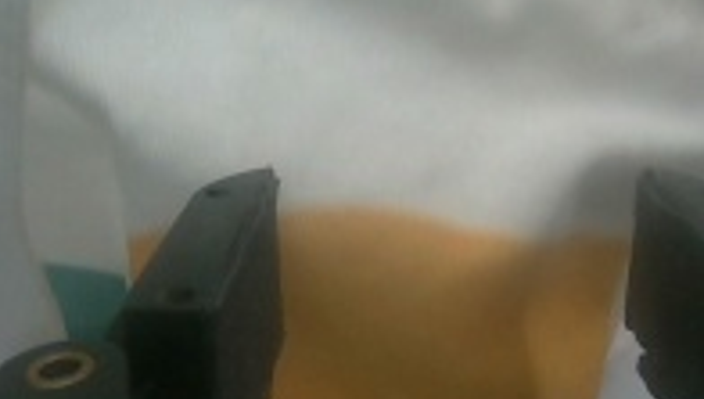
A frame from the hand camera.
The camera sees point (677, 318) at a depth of 87 mm.
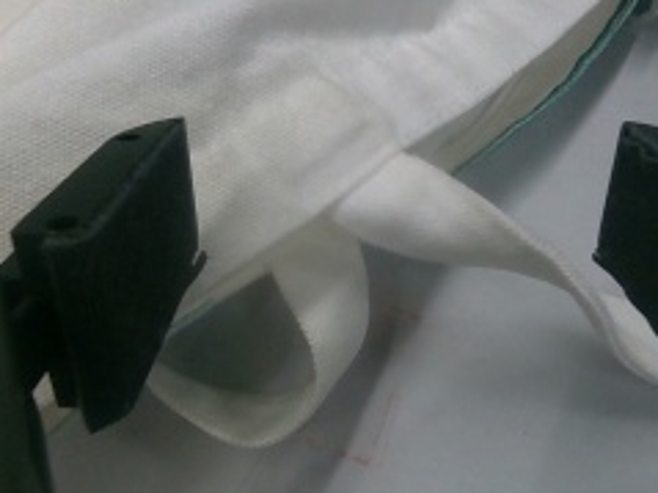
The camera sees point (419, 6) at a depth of 159 mm.
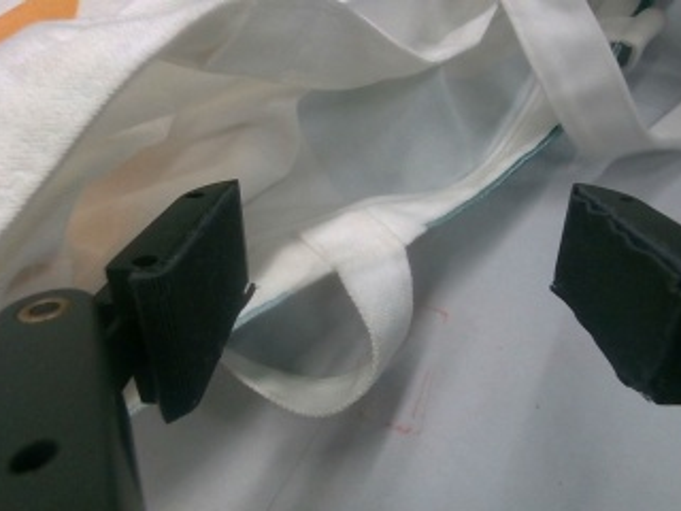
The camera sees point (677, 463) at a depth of 135 mm.
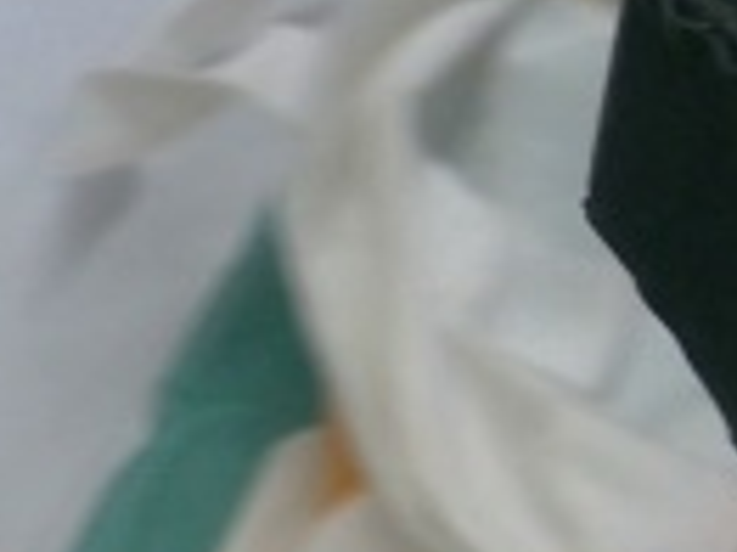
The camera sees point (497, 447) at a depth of 244 mm.
